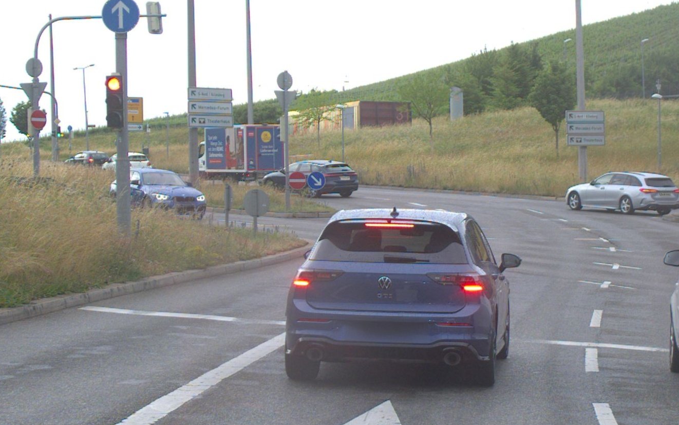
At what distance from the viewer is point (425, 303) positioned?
1408 centimetres

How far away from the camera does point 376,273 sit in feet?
46.2

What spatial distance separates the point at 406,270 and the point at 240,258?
17.4m

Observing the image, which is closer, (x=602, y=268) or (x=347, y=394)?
(x=347, y=394)

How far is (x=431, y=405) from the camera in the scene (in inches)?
526

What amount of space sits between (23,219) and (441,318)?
35.8 feet

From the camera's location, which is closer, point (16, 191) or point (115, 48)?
point (16, 191)

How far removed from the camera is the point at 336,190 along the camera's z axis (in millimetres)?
57349

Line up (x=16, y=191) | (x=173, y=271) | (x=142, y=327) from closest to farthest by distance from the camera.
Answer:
(x=142, y=327) → (x=16, y=191) → (x=173, y=271)

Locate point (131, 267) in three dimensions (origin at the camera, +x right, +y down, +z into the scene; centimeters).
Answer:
(-301, 79, 2544)

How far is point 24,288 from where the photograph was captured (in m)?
21.4

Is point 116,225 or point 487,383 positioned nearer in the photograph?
point 487,383

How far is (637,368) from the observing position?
54.6ft

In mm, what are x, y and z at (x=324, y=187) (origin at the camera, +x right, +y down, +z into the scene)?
(-477, -808, 56964)

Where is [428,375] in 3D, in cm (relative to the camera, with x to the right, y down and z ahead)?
(75, 137, 1491)

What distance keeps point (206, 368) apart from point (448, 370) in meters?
2.56

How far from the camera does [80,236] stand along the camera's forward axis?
76.3 feet

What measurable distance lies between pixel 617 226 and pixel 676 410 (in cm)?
3747

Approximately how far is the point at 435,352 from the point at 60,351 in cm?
461

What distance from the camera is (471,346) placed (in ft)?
45.8

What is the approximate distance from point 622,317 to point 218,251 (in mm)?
8262

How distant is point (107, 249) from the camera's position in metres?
24.3

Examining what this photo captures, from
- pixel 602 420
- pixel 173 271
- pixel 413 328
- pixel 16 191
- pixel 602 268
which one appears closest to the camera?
pixel 602 420
